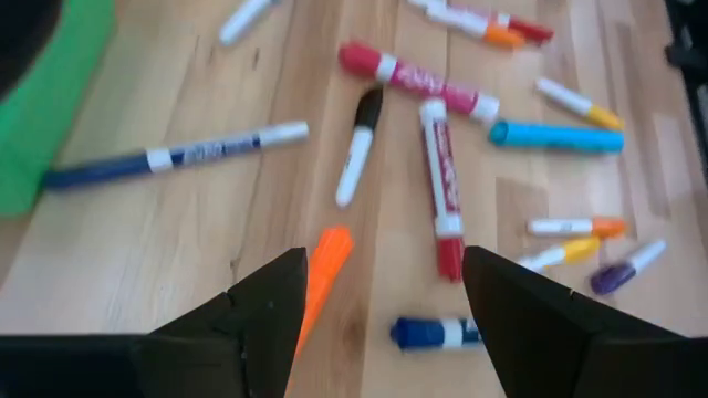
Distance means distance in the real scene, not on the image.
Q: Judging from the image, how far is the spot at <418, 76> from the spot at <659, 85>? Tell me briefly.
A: Close to 0.285 meters.
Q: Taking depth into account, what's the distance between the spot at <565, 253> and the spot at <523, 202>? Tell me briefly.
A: Approximately 0.045 meters.
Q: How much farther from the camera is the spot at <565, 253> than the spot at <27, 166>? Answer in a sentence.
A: The spot at <565, 253> is farther by 0.092 meters.
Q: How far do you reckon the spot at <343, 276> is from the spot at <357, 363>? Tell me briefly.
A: Looks like 0.047 meters.
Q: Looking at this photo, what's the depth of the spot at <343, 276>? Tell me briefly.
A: Maybe 0.207 meters.
